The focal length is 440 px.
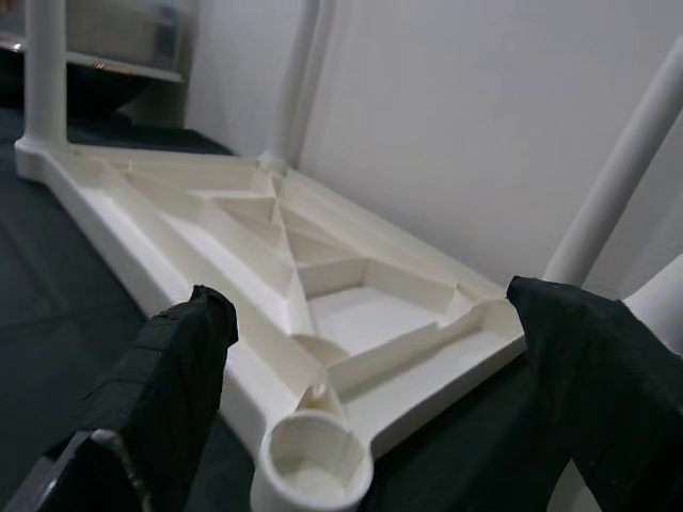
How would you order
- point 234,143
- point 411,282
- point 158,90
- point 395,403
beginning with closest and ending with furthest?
point 395,403 → point 411,282 → point 234,143 → point 158,90

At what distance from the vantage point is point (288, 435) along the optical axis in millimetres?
212

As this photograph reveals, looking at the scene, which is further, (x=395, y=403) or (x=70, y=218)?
(x=70, y=218)

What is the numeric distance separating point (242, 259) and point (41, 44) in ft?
0.965

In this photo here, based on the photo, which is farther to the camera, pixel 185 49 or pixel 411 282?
pixel 185 49

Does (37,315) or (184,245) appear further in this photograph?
(184,245)

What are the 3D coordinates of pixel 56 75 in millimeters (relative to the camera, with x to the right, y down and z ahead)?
(-298, -187, 437)

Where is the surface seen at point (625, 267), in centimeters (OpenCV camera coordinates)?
(29.5, 1.1, 45.0)

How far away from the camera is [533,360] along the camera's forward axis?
94 mm

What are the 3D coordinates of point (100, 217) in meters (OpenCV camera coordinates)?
(-0.211, -0.035, 0.368)

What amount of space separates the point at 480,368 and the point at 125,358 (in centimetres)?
32.1

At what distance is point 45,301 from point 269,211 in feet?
0.890

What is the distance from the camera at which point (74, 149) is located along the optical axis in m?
0.479

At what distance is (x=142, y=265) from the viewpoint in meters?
0.320

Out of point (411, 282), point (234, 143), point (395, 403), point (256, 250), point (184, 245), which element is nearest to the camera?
point (395, 403)

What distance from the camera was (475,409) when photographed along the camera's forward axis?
33.3 centimetres

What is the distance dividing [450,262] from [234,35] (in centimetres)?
56.8

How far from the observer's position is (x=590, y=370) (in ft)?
0.242

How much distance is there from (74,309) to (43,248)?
9.2 centimetres

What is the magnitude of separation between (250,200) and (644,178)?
1.372 ft

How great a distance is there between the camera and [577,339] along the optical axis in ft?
0.254

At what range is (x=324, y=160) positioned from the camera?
676mm

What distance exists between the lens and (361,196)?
642 millimetres
